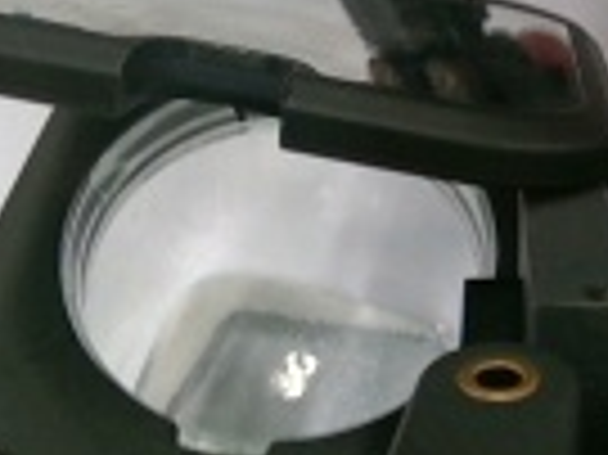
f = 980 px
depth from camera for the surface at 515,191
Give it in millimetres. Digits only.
112
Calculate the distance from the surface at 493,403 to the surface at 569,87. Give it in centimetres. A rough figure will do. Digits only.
7
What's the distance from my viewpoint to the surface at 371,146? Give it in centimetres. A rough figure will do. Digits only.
12
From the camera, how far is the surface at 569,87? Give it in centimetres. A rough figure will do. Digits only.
13
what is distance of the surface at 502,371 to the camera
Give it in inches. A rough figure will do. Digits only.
3
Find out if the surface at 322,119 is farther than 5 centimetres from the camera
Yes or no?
yes
